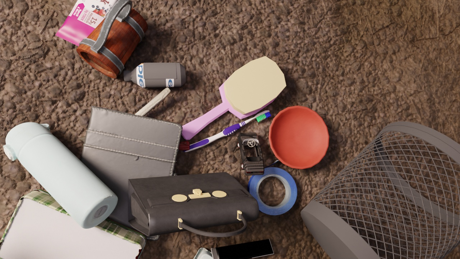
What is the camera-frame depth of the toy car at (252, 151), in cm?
61.1
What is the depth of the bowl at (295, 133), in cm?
64.6
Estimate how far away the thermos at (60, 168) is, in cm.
52.1
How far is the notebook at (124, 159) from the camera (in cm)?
57.3
